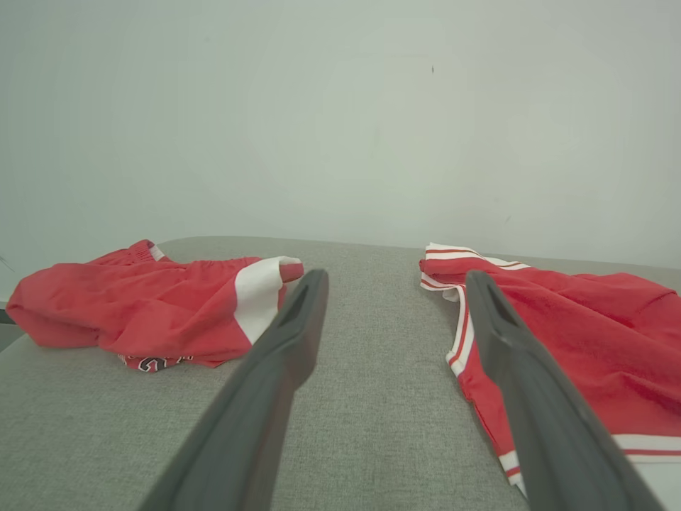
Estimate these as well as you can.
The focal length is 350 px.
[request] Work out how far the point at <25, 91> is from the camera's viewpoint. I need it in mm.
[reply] Around 647 millimetres.
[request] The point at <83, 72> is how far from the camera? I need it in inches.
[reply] Around 24.6 inches.
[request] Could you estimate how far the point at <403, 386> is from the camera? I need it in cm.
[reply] Around 24.8 centimetres.
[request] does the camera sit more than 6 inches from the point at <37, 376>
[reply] Yes.
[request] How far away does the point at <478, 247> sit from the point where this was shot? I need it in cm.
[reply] Around 65.6 centimetres.
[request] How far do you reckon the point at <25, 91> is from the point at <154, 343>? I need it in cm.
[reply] Around 67.3 centimetres.
